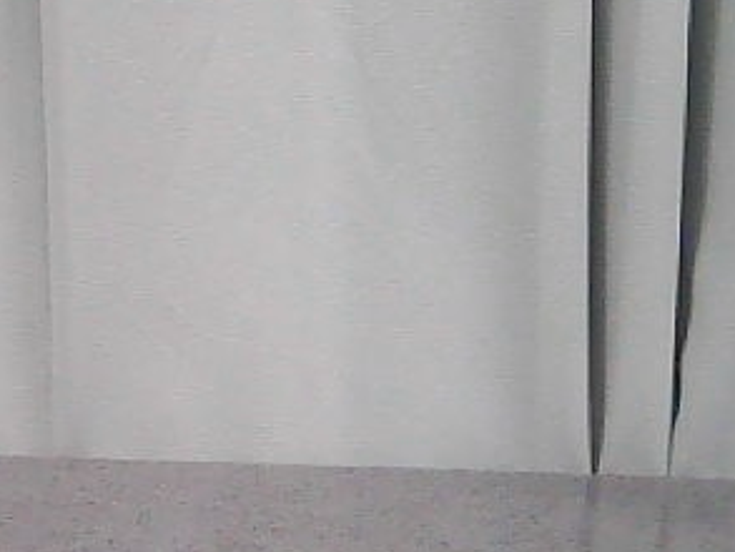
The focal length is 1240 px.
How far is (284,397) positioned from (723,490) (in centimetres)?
21.5

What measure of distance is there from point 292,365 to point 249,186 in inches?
3.56

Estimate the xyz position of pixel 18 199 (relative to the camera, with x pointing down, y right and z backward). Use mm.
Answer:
(-38, -169, -590)

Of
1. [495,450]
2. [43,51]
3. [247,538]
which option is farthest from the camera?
[495,450]

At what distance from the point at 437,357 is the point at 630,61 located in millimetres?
165

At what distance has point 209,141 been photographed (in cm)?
59.3

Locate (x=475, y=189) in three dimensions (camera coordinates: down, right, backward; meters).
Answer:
(-0.041, 0.051, -0.606)

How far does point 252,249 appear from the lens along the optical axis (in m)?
0.603

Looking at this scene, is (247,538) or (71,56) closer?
(247,538)

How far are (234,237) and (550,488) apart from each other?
195 millimetres

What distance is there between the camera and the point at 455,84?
23.55 inches

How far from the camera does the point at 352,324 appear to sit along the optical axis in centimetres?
61.2

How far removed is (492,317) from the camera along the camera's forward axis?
0.615 m

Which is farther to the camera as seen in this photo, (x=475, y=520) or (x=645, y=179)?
(x=645, y=179)

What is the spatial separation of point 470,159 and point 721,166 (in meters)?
0.117

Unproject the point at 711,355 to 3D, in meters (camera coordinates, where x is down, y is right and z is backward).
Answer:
(0.039, 0.165, -0.623)

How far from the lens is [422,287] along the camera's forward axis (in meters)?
0.612

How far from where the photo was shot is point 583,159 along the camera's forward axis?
60.5cm

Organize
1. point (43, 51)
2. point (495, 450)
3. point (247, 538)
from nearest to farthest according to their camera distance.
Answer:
point (247, 538)
point (43, 51)
point (495, 450)

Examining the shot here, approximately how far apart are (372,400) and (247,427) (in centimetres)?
6.4

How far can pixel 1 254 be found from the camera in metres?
0.594

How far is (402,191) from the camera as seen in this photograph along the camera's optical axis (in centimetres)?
60.5
